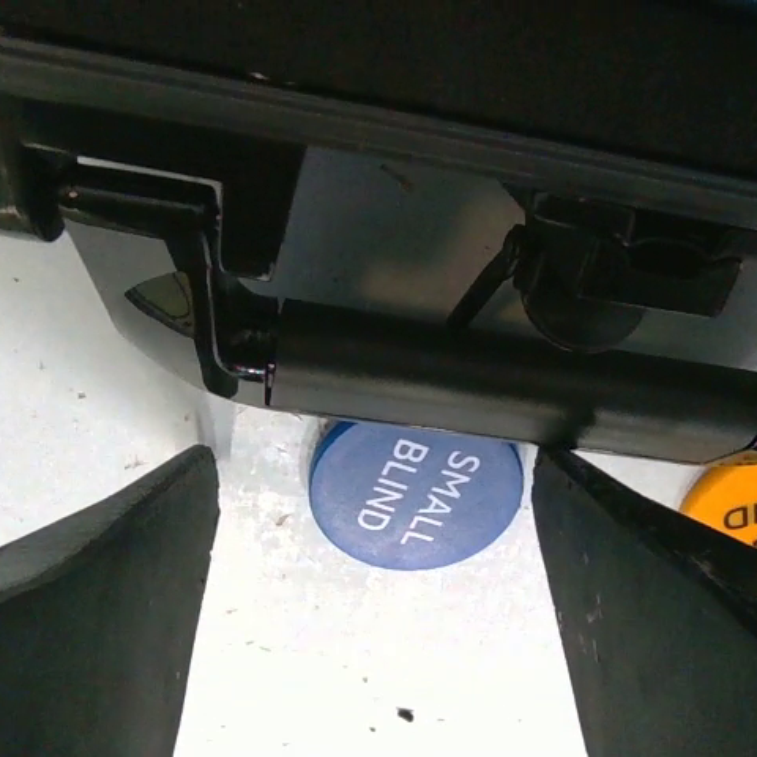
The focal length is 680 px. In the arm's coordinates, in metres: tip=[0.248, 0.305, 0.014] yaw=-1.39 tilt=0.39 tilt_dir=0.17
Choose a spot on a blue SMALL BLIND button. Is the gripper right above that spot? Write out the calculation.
Blue SMALL BLIND button: at (413, 489)
Going straight down, the gripper lands at: (373, 459)
Offset right in the image ≈ 0.009 m
Offset up in the image ≈ -0.007 m
Image right, in the arm's axes = (cos(yaw), sin(yaw)) = (cos(-1.39), sin(-1.39)) = (0.180, -0.984)
Image up, in the arm's axes = (-sin(yaw), cos(yaw)) = (0.984, 0.180)
Move = offset right * image right + offset up * image up = 0.009 * (0.180, -0.984) + (-0.007) * (0.984, 0.180) = (-0.005, -0.010) m
Goal = tip + move = (0.248, 0.305) + (-0.005, -0.010) = (0.243, 0.295) m
Length of the move = sqrt((-0.005)^2 + (-0.010)^2) = 0.011 m
Lined up (within 0.02 m)? 0.011 < 0.02, so yes
